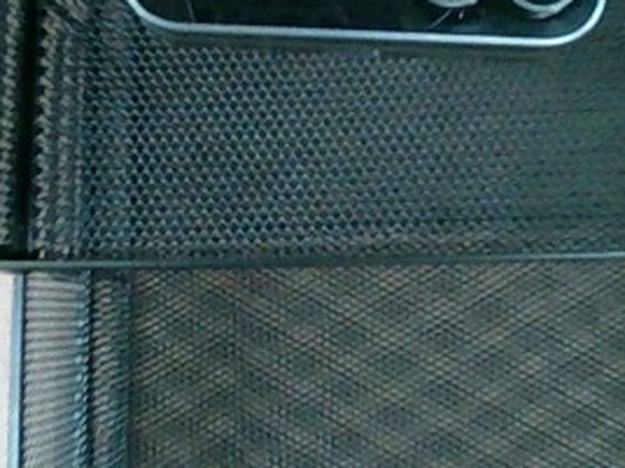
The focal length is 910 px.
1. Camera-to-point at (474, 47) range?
13.3 cm
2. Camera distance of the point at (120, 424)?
37.2 cm
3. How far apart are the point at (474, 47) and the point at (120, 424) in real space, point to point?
28.0 cm
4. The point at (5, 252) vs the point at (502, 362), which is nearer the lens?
The point at (5, 252)
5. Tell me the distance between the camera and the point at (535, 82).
37.0 cm
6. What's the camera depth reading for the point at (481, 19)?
13.0 cm
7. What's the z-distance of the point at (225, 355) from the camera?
37.6 cm
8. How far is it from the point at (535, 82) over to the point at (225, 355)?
17.0 cm
